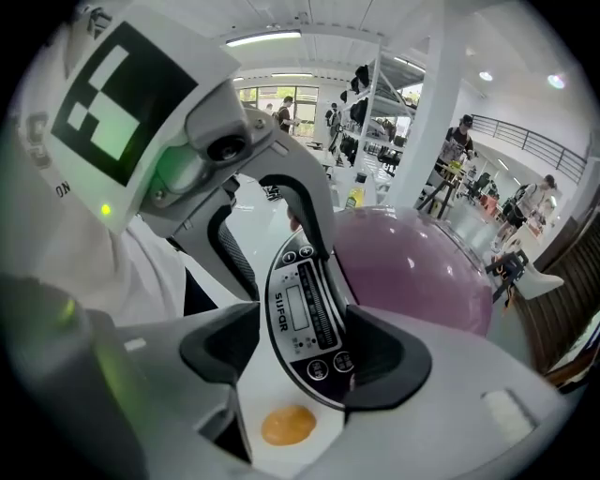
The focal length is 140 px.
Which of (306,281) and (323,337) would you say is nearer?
(323,337)

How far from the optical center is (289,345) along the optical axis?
91 millimetres

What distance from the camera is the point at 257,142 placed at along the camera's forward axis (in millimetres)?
67

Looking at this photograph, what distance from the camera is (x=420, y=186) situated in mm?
1103

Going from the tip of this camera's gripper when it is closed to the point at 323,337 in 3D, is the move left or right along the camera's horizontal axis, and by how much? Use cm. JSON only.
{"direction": "right", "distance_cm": 2.2}

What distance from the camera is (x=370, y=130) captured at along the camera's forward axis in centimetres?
142.5

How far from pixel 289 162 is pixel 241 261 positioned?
85 mm

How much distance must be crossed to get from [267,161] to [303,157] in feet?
0.075

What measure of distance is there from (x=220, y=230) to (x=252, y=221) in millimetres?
1707

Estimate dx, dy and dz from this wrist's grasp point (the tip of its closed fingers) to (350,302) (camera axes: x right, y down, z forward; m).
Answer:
(0.049, 0.008, 0.012)

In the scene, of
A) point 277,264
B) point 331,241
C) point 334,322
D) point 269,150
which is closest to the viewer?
point 269,150

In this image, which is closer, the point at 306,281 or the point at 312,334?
the point at 312,334

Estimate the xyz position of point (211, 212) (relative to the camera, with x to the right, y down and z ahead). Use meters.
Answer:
(-0.056, -0.014, 0.076)

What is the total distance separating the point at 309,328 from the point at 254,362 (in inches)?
9.52

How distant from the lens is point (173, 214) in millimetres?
66

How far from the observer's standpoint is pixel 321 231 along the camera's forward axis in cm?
11.2

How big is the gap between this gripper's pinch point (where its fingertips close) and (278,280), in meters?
0.036

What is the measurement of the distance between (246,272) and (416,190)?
1632 mm

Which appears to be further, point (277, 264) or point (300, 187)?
point (277, 264)

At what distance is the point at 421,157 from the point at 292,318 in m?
1.528

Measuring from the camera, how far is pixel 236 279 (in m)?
0.100

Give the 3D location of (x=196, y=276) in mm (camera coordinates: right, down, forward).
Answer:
(-951, 359, 1043)

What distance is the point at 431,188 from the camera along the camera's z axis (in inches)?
44.08

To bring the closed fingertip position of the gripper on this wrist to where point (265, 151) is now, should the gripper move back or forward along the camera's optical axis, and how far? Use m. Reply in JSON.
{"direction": "back", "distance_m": 0.032}

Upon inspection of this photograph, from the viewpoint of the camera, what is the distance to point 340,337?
8.9cm

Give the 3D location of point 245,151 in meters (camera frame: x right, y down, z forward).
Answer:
(-0.031, -0.044, 0.064)

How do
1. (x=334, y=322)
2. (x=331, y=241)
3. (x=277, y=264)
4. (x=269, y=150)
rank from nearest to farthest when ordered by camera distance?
(x=269, y=150) → (x=334, y=322) → (x=331, y=241) → (x=277, y=264)
